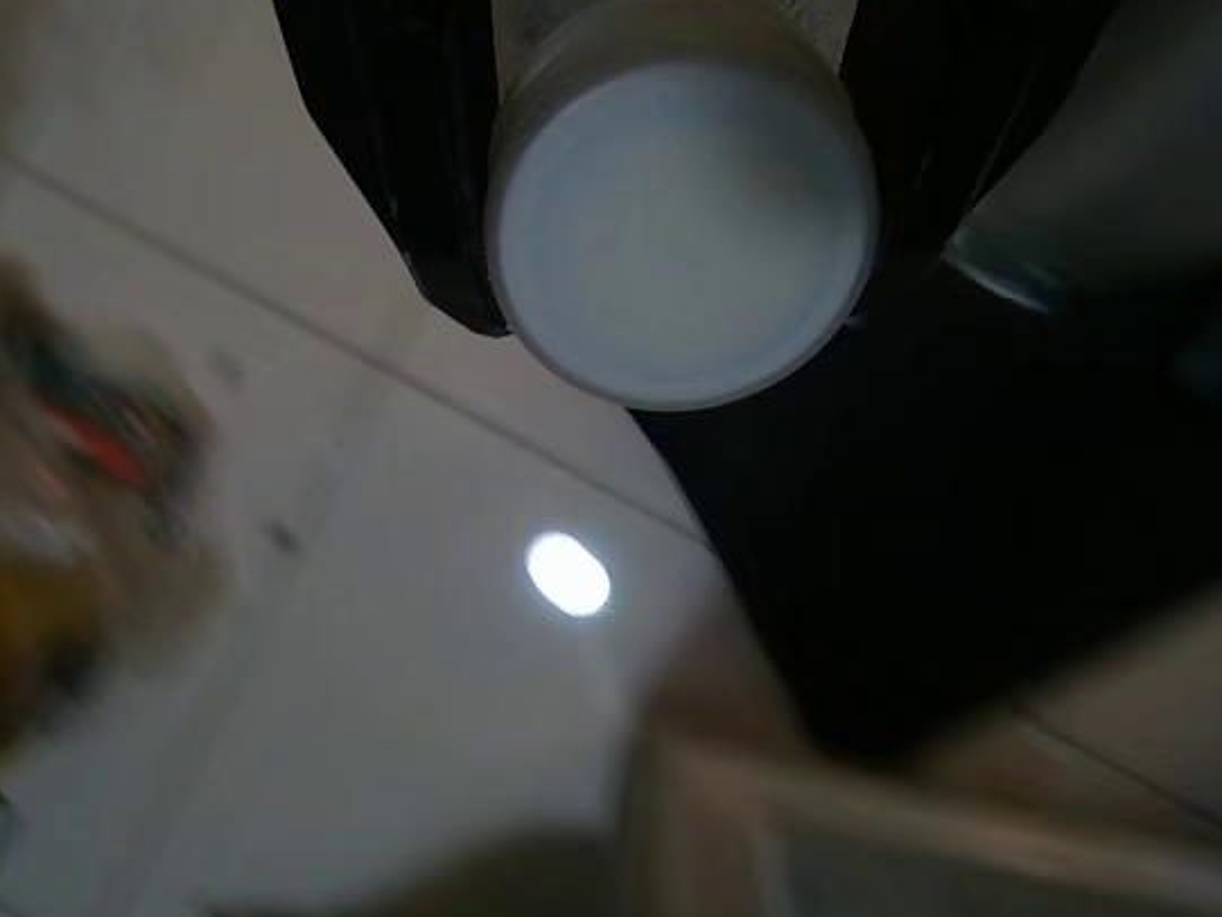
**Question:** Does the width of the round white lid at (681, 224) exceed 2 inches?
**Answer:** no

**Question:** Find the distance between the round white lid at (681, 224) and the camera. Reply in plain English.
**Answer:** Along the camera's viewing axis, the round white lid at (681, 224) is 0.075 metres out.

